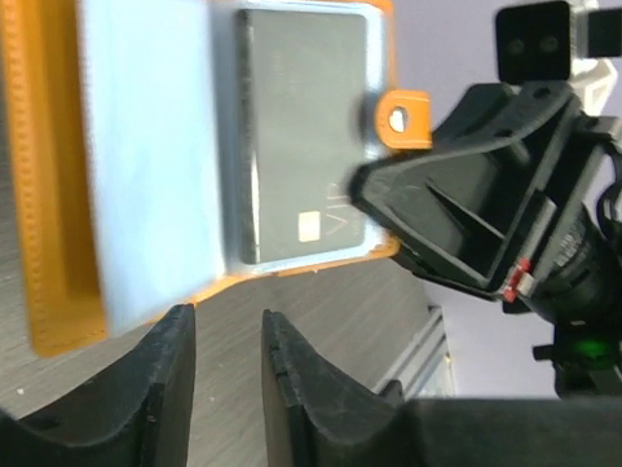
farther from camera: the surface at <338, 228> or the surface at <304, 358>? surface at <338, 228>
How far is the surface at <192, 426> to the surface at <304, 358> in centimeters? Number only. 26.9
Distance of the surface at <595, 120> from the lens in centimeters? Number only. 26.7
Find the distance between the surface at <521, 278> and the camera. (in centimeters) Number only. 25.1
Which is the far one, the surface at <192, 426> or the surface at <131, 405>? surface at <192, 426>
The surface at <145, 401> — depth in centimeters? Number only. 7.9
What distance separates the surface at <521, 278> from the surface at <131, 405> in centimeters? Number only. 20.8
